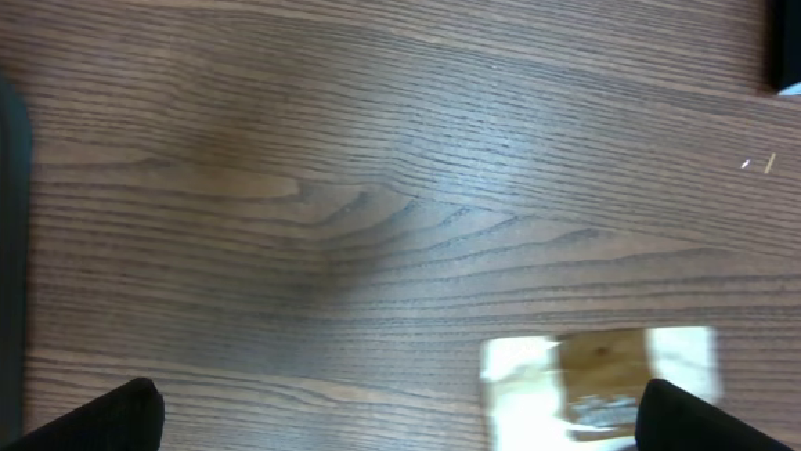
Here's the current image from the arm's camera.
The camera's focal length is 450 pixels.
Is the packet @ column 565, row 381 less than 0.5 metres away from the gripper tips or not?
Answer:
Yes
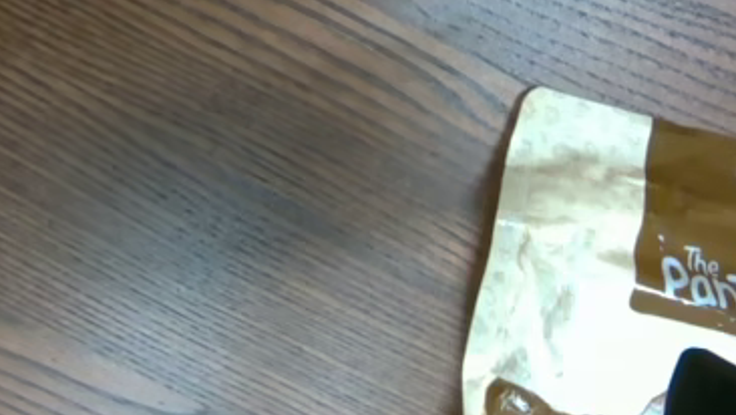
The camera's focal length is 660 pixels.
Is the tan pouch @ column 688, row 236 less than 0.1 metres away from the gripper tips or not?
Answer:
No
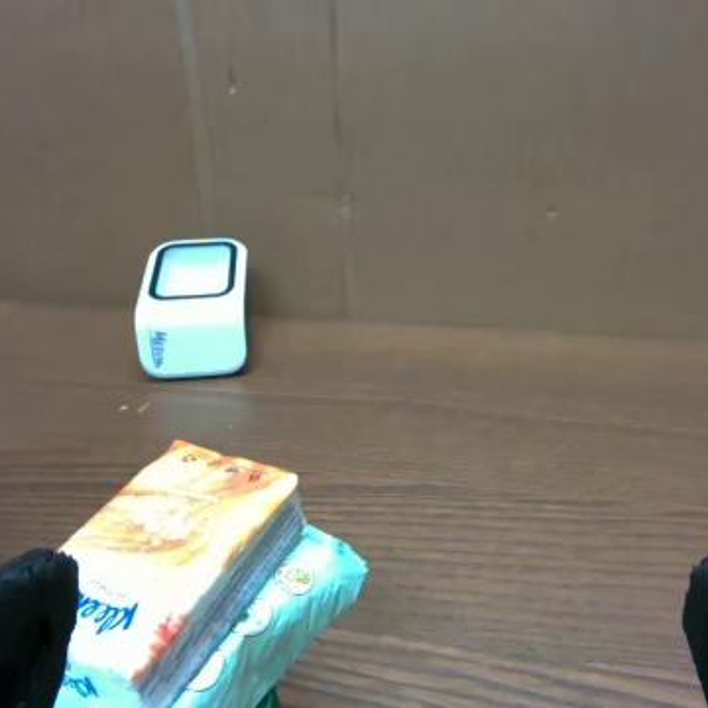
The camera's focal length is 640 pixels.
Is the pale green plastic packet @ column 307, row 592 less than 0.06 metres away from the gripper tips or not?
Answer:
No
